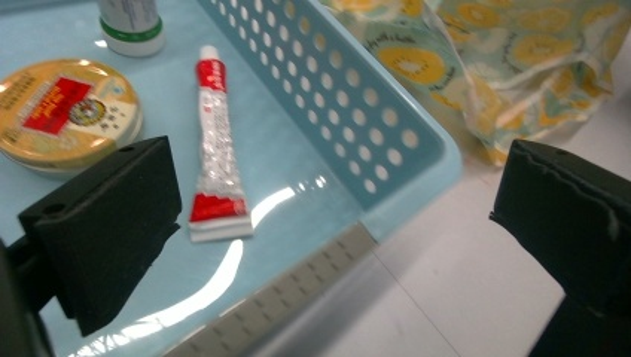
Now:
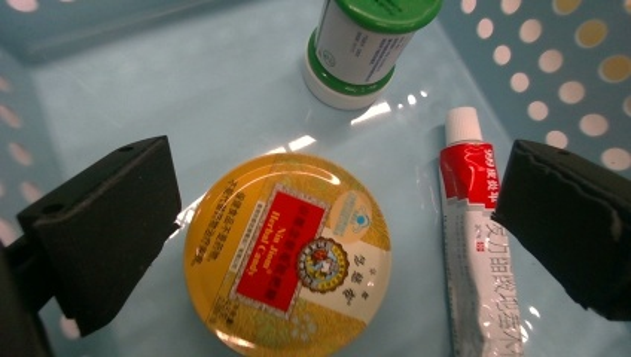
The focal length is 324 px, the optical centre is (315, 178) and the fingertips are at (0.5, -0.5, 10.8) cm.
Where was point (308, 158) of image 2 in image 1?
[84, 61]
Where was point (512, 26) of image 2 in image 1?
out of view
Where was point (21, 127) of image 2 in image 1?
out of view
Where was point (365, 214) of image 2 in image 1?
[120, 88]
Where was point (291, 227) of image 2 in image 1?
[67, 94]
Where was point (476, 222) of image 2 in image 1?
[205, 96]
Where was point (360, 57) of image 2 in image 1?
[116, 7]
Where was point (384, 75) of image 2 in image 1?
[151, 26]
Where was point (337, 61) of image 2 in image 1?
[108, 15]
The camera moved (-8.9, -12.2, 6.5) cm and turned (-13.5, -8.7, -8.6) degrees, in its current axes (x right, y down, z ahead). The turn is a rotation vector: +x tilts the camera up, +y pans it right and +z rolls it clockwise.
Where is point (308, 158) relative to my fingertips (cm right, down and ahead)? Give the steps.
Match in image 1: (84, 61)
Lens distortion: small
With the camera's turn undone = (84, 61) rotated by (13.5, 8.7, 8.6) degrees = (153, -52)
Disparity in y = -52 − 158 = -210 px
Pixels from centre = -52 − 178 = -230 px
Depth = (focal length × move down − pixels from centre × move ahead) ÷ disparity = (324 × (-12.2) − (-230) × 6.5) ÷ (-210) = (-3952.8 − (-1495)) ÷ (-210) = -2457.8 ÷ (-210) = 11.7 cm
Right of the camera = (x − centre x) × depth ÷ focal length = (308 − 315) × 11.7 ÷ 324 = -0.3 cm
Down from the camera = (y − centre y) × depth ÷ focal length = (158 − 178) × 11.7 ÷ 324 = -0.7 cm
Offset = (right, down, depth) − fingertips = (-0.3, -0.7, 11.7) − (0.5, -0.5, 10.8) = (-0.8, -0.2, 0.9) cm
Between the fingers? maybe
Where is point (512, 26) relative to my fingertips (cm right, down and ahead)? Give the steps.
Match in image 1: out of view, so can't triangulate
Estimated depth ≈ 13.5 cm
Right of the camera = (x − centre x) × depth ÷ focal length = (512 − 315) × 13.5 ÷ 324 = 8.2 cm
Down from the camera = (y − centre y) × depth ÷ focal length = (26 − 178) × 13.5 ÷ 324 = -6.3 cm
Offset = (right, down, depth) − fingertips = (8.2, -6.3, 13.5) − (0.5, -0.5, 10.8) = (7.7, -5.8, 2.7) cm
Between the fingers? no
